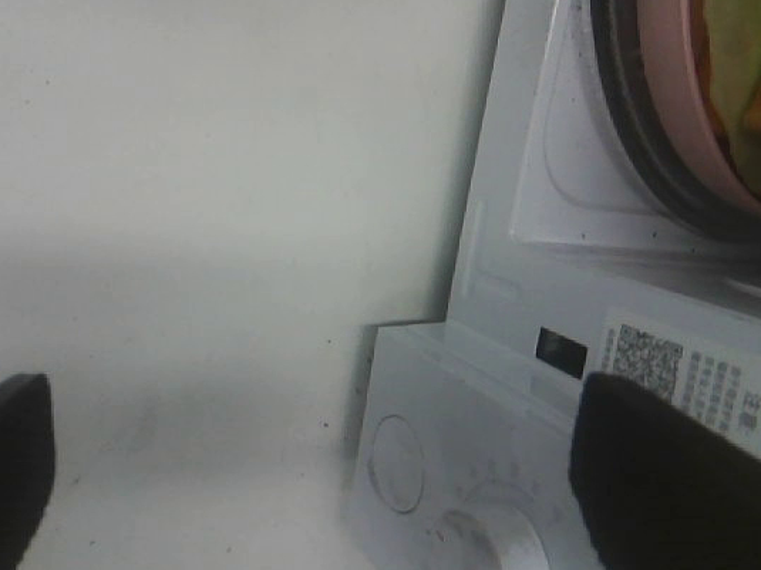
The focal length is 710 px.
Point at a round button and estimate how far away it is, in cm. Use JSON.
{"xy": [397, 461], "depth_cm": 28.1}
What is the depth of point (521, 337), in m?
0.251
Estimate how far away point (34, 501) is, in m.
0.112
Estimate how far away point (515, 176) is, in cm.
27.5
